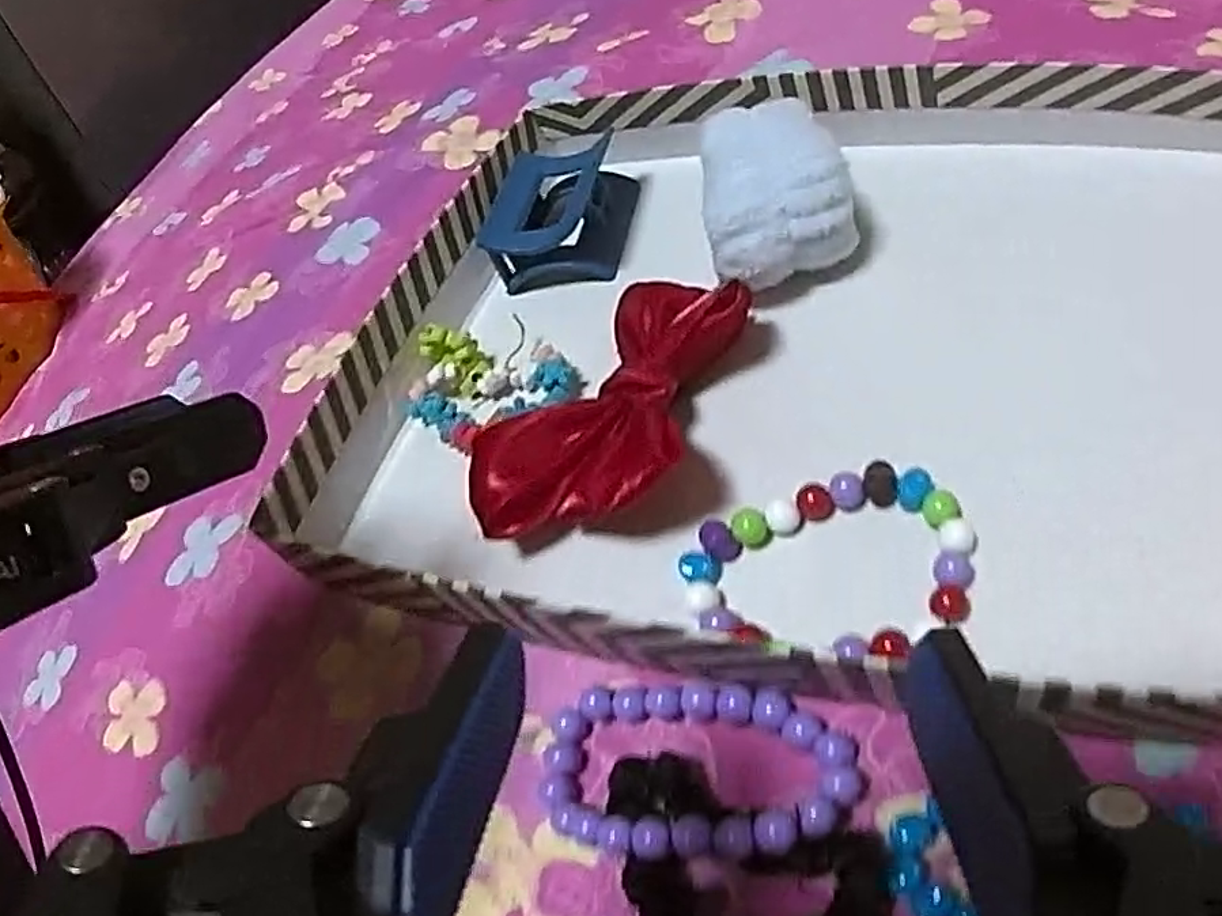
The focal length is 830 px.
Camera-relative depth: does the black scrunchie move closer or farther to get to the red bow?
farther

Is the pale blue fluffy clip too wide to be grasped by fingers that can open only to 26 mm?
yes

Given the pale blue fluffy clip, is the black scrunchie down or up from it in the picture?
down

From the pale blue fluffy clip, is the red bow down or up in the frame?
down

